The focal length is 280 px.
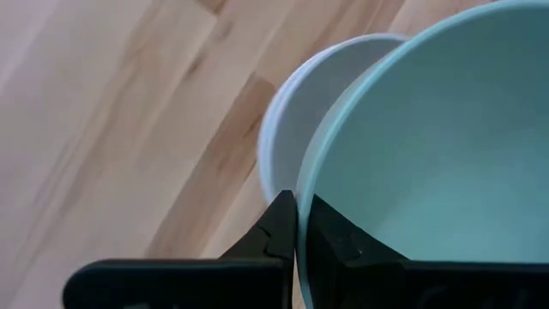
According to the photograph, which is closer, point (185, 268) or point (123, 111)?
point (185, 268)

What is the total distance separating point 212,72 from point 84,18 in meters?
0.092

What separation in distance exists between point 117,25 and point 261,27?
107 millimetres

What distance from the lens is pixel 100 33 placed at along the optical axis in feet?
0.636

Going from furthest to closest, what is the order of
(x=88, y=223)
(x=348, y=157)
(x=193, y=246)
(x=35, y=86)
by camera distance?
(x=193, y=246) > (x=88, y=223) > (x=35, y=86) > (x=348, y=157)

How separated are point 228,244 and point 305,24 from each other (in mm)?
205

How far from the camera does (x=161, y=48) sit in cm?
20.8

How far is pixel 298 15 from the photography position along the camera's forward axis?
9.29 inches

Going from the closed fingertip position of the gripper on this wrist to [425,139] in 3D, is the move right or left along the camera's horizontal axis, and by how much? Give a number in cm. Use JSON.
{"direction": "right", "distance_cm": 5.6}

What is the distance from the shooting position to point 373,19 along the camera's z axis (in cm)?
25.9

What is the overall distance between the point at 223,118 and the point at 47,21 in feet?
0.434

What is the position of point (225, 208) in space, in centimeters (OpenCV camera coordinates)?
(-4.5, 4.5, 24.3)

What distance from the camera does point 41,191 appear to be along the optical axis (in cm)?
19.8

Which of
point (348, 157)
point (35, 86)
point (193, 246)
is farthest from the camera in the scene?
point (193, 246)

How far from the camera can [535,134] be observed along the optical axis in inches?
5.01

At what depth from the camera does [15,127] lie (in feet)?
0.615

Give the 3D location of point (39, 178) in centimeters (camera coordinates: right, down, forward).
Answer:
(-16.9, 1.5, 19.6)

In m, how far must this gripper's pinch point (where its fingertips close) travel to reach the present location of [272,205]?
0.021

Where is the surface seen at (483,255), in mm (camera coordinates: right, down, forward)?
(104, 49, 138)

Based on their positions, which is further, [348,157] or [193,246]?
[193,246]

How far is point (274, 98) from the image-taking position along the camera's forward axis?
0.791 feet

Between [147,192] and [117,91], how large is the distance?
80mm

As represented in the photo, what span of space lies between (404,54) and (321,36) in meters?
0.168

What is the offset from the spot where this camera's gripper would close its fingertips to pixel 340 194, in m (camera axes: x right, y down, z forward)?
(0.017, -0.004, 0.005)

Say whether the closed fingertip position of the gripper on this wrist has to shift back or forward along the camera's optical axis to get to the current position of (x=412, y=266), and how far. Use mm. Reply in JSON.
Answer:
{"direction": "back", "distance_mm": 73}

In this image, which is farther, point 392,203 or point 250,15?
point 250,15

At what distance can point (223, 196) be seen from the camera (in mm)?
241
